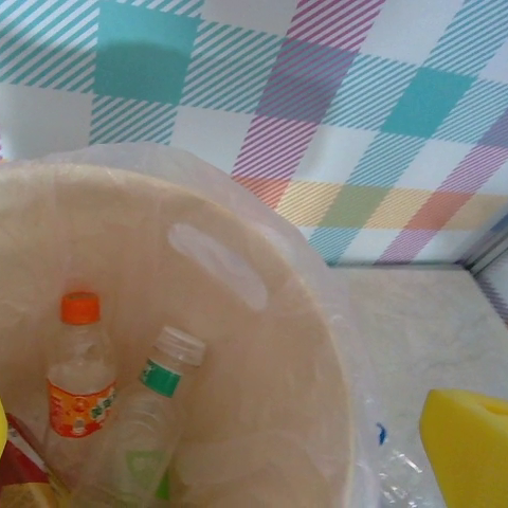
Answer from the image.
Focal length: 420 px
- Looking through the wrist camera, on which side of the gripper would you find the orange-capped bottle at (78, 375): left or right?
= left
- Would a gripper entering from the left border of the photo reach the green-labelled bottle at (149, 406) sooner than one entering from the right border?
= yes
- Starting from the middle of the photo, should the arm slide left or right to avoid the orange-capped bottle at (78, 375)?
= right
